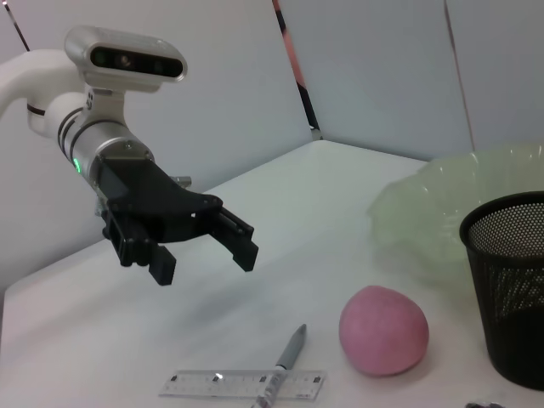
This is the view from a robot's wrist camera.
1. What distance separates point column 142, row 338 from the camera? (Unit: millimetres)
542
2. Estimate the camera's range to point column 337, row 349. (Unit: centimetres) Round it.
43
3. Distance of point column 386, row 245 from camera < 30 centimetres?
no
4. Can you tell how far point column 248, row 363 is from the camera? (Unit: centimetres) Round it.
45
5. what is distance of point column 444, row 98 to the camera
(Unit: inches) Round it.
25
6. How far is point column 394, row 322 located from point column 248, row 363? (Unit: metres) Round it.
0.15
